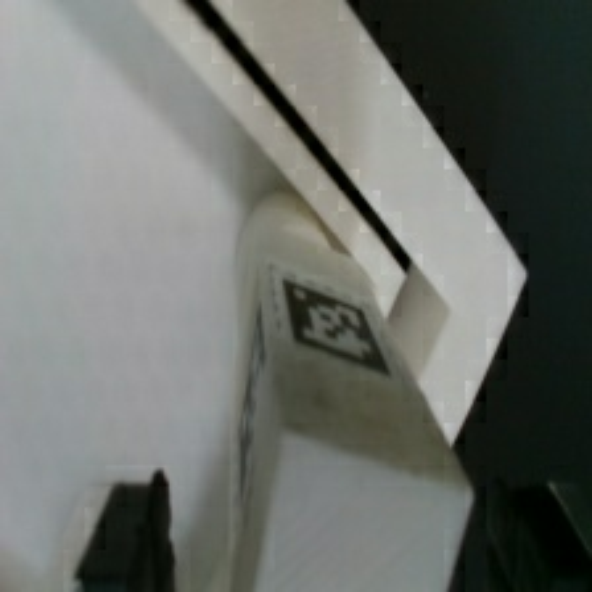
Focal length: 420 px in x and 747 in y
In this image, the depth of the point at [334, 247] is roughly 13.1 cm.
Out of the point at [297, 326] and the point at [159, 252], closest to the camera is the point at [297, 326].
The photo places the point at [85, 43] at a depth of 12.5 cm.
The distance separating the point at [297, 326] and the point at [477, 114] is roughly 10.3 cm.
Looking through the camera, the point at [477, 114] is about 15.4 cm away.
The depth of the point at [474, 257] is 13.2 cm.
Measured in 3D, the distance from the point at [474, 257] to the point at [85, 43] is 12.4 cm.
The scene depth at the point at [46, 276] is 13.5 cm.
